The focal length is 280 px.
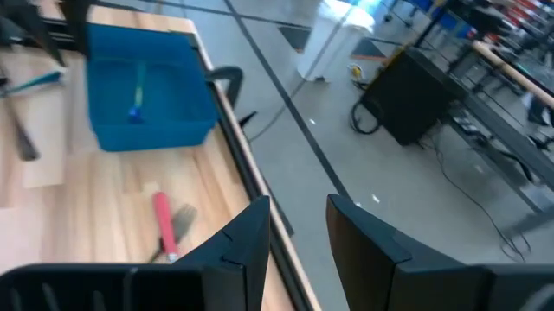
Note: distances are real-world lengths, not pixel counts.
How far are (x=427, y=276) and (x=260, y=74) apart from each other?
2.317 metres

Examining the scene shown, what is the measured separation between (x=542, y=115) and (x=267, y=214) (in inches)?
131.69

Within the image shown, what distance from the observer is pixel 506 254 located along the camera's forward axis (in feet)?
6.305

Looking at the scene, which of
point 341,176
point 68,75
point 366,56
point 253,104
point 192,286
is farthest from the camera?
point 366,56

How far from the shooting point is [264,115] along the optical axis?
76.61 inches

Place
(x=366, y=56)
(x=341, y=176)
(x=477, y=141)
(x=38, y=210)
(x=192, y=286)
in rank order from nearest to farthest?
(x=192, y=286)
(x=38, y=210)
(x=341, y=176)
(x=477, y=141)
(x=366, y=56)

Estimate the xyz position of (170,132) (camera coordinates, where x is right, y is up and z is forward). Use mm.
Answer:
(-165, 39, 445)

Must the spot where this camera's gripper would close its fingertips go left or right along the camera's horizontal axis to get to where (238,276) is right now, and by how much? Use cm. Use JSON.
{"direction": "left", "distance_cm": 1.7}

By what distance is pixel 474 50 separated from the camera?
212.3 centimetres

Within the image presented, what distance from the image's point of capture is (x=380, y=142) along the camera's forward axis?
225.3 centimetres

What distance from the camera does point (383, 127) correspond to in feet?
7.824

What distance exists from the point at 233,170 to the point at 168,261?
18.6cm

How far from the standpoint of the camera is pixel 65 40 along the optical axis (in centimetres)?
53.0

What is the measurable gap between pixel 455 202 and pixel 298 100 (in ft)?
4.663

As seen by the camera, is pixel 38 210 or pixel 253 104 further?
pixel 253 104

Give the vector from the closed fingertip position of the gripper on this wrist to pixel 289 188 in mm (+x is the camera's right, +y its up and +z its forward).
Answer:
(75, -162, 1502)

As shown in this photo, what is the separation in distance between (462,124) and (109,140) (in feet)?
8.617

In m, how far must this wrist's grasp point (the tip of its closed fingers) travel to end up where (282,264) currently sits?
0.328

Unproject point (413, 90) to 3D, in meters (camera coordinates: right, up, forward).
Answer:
(1.043, 0.504, 2.100)

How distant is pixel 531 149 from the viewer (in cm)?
200.9

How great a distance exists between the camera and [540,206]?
7.334 ft

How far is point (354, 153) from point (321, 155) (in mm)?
294

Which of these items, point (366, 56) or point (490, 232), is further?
point (366, 56)

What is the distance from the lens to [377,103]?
231.1cm

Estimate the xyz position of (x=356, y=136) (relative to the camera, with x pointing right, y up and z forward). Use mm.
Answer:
(633, 158, 2176)

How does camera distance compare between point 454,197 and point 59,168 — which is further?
point 454,197

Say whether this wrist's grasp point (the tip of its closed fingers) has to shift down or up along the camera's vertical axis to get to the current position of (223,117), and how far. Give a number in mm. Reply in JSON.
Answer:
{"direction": "up", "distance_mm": 96}
